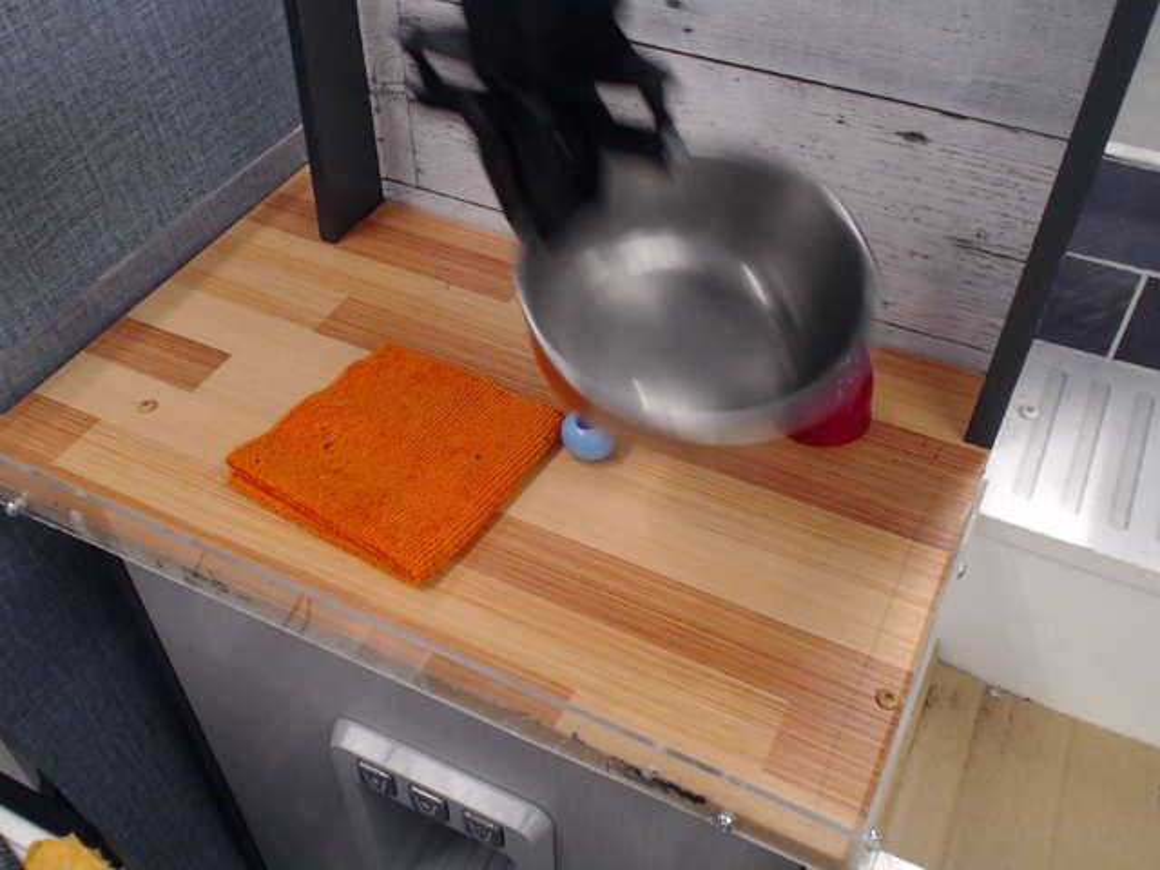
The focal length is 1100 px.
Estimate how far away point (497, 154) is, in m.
0.36
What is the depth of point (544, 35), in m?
0.32
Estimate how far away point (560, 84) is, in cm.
32.2
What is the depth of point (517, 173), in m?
0.36
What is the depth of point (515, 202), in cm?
37.0
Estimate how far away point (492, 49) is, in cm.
32.7
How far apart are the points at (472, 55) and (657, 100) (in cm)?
6.0
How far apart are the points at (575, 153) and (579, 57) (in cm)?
2.9
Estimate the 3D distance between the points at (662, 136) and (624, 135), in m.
0.01
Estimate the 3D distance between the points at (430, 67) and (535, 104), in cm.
4.4
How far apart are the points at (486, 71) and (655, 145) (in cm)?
5.6
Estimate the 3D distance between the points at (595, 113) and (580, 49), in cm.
1.9
